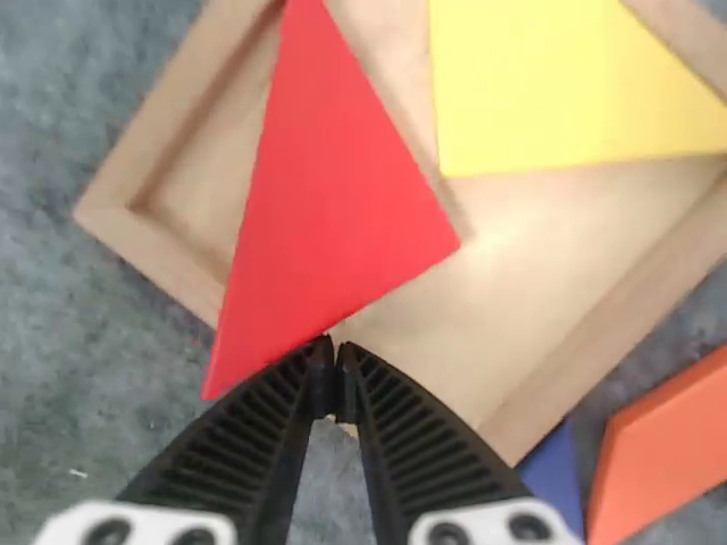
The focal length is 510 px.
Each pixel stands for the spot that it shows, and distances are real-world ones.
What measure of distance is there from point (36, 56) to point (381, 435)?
11.8 cm

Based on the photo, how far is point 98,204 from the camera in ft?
0.393

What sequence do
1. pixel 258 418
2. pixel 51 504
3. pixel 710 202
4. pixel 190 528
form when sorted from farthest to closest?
pixel 51 504
pixel 710 202
pixel 258 418
pixel 190 528

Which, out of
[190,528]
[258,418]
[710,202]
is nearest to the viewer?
[190,528]

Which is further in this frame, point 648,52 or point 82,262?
point 82,262

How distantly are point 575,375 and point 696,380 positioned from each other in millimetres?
29

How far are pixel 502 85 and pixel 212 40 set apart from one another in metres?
0.063

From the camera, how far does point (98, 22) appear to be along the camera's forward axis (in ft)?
0.389

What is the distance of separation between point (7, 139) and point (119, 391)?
0.228 ft

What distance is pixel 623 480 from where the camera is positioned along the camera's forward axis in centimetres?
12.9

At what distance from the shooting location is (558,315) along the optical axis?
0.127 meters

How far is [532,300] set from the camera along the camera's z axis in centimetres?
12.7

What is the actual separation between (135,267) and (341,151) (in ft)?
0.188

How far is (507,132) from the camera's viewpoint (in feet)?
0.363

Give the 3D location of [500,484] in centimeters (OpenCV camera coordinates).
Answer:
(2.0, 3.4, 8.2)

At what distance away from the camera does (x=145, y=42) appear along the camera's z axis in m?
0.119

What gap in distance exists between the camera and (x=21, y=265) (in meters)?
0.132

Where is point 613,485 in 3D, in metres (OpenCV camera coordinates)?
(0.060, 0.053, 0.129)

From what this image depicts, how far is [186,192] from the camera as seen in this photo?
0.124m

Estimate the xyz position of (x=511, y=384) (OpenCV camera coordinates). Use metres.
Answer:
(0.035, 0.029, 0.131)

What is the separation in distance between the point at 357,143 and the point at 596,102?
5.1 centimetres

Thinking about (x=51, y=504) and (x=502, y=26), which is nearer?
(x=502, y=26)
